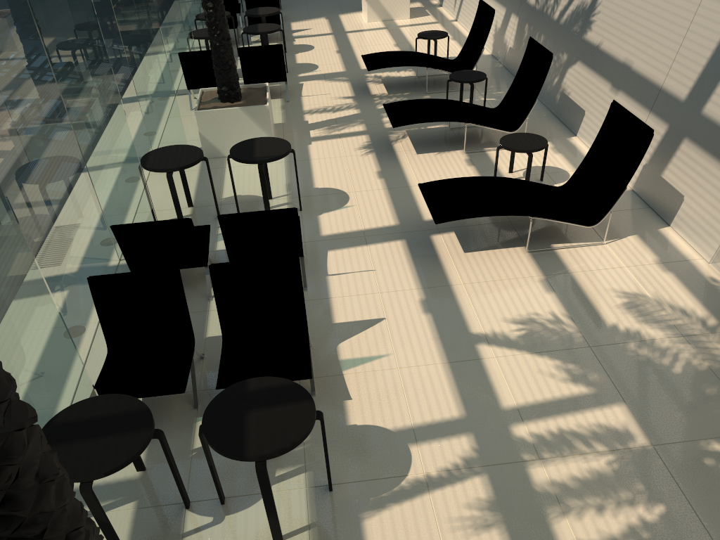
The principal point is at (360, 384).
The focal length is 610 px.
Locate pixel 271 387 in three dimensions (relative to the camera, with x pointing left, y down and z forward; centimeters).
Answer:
(56, 2, 384)

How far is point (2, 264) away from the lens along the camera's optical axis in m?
3.47

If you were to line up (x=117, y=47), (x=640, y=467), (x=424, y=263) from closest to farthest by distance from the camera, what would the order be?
(x=640, y=467)
(x=424, y=263)
(x=117, y=47)

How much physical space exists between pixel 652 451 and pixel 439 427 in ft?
4.88

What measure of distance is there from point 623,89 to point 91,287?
6.69 meters

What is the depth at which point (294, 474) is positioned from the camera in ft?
14.1

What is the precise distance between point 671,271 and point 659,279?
0.21m

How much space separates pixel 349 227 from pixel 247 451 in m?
4.13

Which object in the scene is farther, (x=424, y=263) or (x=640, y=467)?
(x=424, y=263)

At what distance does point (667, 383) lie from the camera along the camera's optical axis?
4.81 meters

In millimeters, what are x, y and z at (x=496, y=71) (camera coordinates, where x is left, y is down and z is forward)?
(-2438, -5603, 10985)

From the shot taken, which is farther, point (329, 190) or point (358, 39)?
point (358, 39)

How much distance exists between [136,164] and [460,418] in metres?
4.03

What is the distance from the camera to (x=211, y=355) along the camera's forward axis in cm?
534

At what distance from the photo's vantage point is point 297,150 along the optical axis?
870cm

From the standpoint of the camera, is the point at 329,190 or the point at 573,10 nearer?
the point at 329,190

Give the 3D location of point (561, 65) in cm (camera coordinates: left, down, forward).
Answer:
(-299, -473, 911)

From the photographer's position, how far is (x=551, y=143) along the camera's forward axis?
27.7 feet

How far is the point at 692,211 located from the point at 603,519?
4.01m

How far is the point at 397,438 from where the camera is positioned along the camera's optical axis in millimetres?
4513

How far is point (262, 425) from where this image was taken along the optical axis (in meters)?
3.60

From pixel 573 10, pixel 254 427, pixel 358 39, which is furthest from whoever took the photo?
pixel 358 39

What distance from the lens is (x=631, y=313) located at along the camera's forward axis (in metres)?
5.50
